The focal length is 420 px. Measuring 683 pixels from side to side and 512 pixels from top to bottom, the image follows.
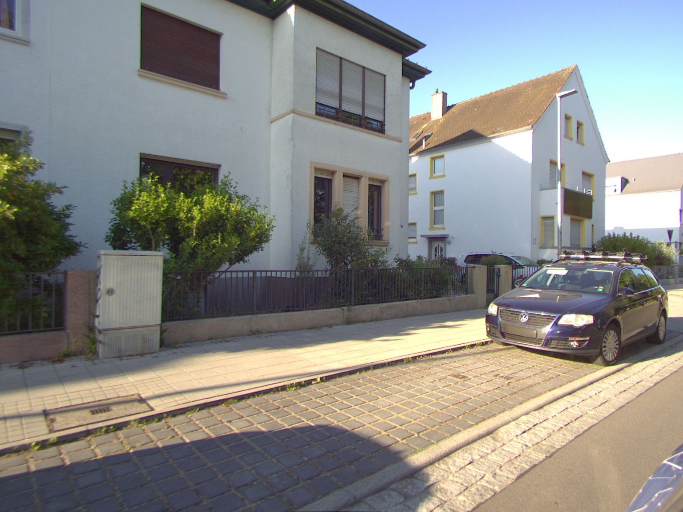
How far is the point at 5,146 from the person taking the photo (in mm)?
5894

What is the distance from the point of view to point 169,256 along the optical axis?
734 cm

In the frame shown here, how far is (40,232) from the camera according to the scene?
216 inches

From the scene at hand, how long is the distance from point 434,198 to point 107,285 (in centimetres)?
2144

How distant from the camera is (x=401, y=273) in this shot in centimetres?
1016

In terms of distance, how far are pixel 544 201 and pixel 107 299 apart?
66.7 ft

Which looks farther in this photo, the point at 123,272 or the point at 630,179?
the point at 630,179

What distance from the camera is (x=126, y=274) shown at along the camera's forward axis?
18.2ft

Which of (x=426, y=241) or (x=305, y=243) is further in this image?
(x=426, y=241)

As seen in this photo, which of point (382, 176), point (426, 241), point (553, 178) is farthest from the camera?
point (426, 241)

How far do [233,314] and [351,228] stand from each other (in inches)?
123

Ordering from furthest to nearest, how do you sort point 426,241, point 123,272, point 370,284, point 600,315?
1. point 426,241
2. point 370,284
3. point 600,315
4. point 123,272

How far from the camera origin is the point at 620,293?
21.0 ft

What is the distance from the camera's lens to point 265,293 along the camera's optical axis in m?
8.85

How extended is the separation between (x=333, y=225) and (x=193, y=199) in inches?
125

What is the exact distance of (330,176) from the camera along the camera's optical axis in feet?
36.6

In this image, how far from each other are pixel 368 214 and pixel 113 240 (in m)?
6.61

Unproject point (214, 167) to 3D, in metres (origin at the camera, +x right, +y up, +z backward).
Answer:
(-3.05, 2.05, -10.09)

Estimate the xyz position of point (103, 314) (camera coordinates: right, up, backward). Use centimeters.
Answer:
(-305, -73, -540)

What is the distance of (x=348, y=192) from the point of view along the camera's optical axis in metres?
11.5

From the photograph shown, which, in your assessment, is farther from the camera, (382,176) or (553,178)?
(553,178)

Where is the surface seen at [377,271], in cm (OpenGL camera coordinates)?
(85, -35, -994)

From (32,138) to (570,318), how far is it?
9434 mm
